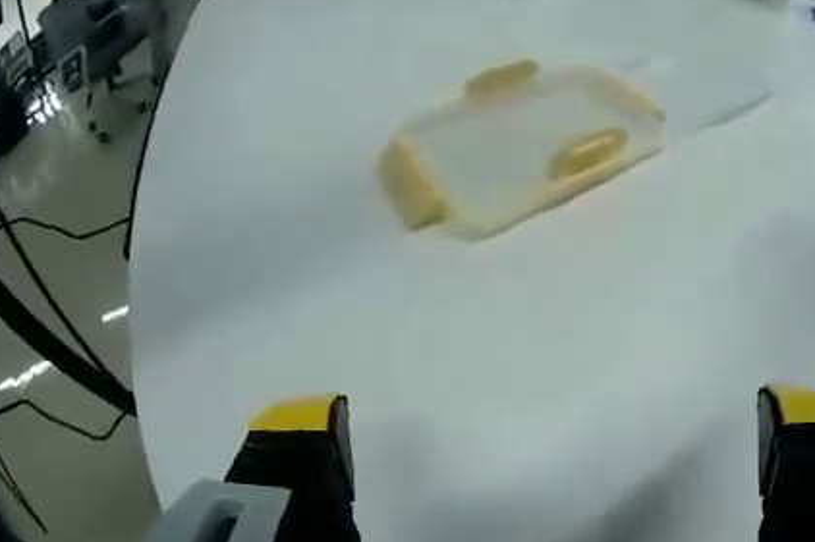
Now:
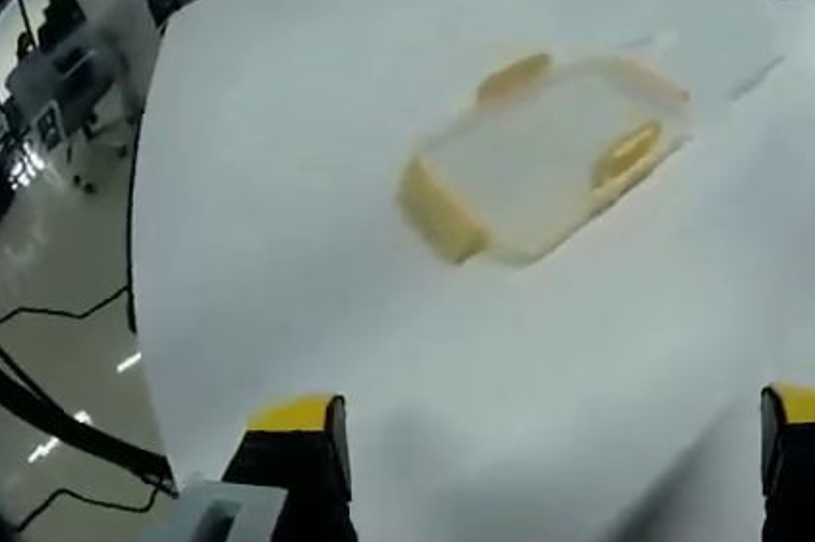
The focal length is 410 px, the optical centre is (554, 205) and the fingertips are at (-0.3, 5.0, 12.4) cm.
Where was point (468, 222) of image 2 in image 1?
[433, 197]
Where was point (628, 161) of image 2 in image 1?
[587, 161]
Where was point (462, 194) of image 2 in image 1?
[433, 174]
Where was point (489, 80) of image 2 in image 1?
[477, 77]
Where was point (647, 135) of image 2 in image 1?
[609, 141]
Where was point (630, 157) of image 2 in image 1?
[589, 157]
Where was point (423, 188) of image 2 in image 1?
[401, 165]
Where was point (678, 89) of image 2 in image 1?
[654, 108]
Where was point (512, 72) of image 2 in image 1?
[500, 74]
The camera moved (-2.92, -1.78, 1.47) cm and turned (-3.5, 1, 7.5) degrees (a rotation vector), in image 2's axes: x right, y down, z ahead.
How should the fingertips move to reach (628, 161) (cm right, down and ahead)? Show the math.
Match in image 1: (587, 161)
Lens distortion: small
Corrected for the turn = (587, 161) rotated by (3.5, -1, -7.5) degrees = (572, 132)
Disparity in x = 572 - 628 = -56 px
Pixels from centre = 572 - 554 = 18 px
Depth = (focal length * move right - pixels from centre * move ahead) / disparity = (410 * (-2.92) - 18 * 1.47) / (-56) = (-1197.2 - 26.46) / (-56) = -1223.66 / (-56) = 21.9 cm
Right of the camera = (x - centre x) * depth / focal length = (628 - 554) * 21.9 / 410 = 4.0 cm
Down from the camera = (y - centre y) * depth / focal length = (161 - 205) * 21.9 / 410 = -2.4 cm
Offset = (right, down, depth) - fingertips = (4.0, -2.4, 21.9) - (-0.3, 5.0, 12.4) = (4.3, -7.4, 9.5) cm
Between the fingers? no
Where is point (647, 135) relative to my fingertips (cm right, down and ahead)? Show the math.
Match in image 1: (609, 141)
Lens distortion: small
Corrected for the turn = (609, 141) rotated by (3.5, -1, -7.5) degrees = (592, 109)
Disparity in x = 592 - 647 = -55 px
Pixels from centre = 592 - 554 = 38 px
Depth = (focal length * move right - pixels from centre * move ahead) / disparity = (410 * (-2.92) - 38 * 1.47) / (-55) = (-1197.2 - 55.86) / (-55) = -1253.06 / (-55) = 22.8 cm
Right of the camera = (x - centre x) * depth / focal length = (647 - 554) * 22.8 / 410 = 5.2 cm
Down from the camera = (y - centre y) * depth / focal length = (135 - 205) * 22.8 / 410 = -3.9 cm
Offset = (right, down, depth) - fingertips = (5.2, -3.9, 22.8) - (-0.3, 5.0, 12.4) = (5.5, -8.9, 10.4) cm
Between the fingers? no
